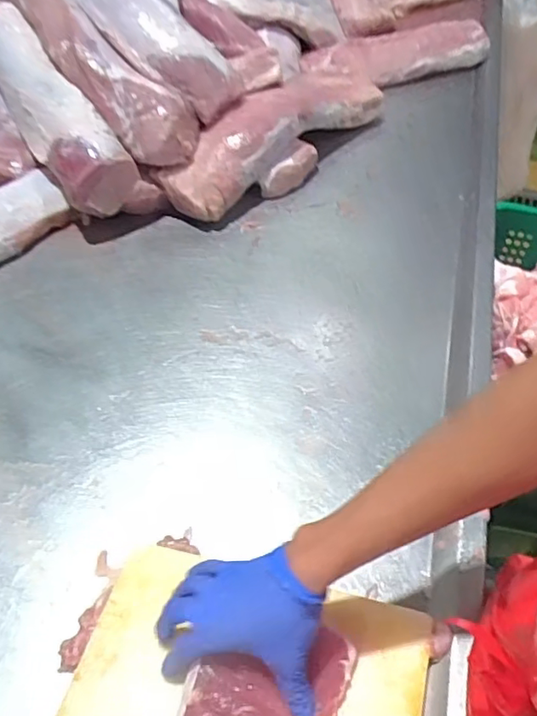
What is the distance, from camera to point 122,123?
3.123ft

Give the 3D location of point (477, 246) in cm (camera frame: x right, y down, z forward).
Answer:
(32.9, -17.4, 93.7)

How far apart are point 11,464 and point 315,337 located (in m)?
0.41

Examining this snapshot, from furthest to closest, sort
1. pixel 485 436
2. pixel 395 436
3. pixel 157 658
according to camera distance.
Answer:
pixel 395 436
pixel 157 658
pixel 485 436

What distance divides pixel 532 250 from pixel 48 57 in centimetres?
93.8

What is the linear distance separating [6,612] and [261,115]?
811 mm

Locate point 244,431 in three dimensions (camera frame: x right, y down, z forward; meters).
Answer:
(-0.028, 0.088, 0.701)

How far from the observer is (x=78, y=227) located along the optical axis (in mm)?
981

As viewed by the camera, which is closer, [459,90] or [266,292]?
[266,292]

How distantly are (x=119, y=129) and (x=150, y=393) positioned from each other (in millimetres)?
447

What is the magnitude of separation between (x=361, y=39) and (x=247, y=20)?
0.30 meters

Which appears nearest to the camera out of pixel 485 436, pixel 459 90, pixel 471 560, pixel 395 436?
pixel 485 436

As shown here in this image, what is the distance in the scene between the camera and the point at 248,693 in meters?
0.47

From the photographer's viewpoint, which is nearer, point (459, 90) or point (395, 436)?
point (395, 436)

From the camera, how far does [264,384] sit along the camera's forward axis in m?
0.76

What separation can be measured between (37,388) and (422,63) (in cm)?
112.3

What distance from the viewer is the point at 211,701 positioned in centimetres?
46.0

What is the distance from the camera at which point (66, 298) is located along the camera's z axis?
0.88 m

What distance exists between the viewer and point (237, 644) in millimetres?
458

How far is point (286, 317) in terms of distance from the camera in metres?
0.83

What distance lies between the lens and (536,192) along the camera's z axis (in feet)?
8.66

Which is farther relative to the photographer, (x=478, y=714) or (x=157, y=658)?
(x=157, y=658)

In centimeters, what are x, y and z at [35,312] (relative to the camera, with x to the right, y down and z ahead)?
(-32.9, -6.2, 86.5)
